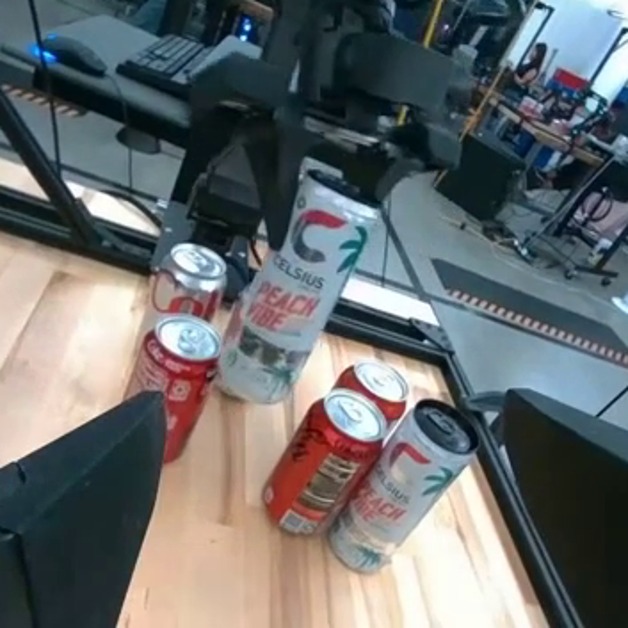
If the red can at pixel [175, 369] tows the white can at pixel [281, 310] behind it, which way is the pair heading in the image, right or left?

left

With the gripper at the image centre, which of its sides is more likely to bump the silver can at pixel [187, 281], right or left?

left

